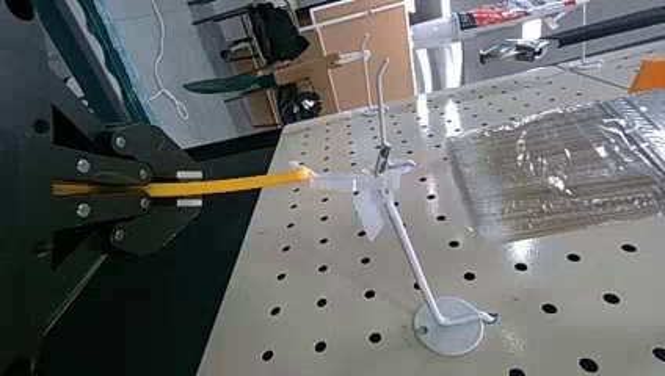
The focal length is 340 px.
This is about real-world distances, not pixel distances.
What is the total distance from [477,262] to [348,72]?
366.4 centimetres

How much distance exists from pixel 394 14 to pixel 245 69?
164.3 cm

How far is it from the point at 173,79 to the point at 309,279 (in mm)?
2712

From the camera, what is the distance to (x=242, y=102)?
3.877m

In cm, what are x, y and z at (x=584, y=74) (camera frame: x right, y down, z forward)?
(30.7, -14.0, 42.0)

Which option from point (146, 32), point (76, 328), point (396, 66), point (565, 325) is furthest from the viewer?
point (396, 66)

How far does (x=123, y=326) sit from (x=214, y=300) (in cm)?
7.0

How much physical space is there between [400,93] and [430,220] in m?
3.771

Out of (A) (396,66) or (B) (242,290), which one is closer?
(B) (242,290)

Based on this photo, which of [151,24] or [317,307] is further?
[151,24]

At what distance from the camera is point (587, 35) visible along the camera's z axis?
26.4cm

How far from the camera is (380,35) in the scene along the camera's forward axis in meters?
3.498

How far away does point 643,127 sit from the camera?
0.115 m

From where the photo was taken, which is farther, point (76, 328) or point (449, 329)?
point (76, 328)

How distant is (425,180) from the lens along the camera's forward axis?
29.5 cm

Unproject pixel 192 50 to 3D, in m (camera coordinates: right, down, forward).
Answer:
(-1.235, -1.151, 2.871)

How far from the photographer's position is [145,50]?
2237 millimetres

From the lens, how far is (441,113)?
1.382 feet

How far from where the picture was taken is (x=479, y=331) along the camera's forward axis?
6.40 inches

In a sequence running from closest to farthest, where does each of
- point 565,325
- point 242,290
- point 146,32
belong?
point 565,325 < point 242,290 < point 146,32

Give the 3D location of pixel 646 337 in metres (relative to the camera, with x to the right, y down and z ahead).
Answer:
(0.132, 0.065, 0.145)

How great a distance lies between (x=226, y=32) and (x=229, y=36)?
54mm

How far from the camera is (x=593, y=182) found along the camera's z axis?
112 millimetres
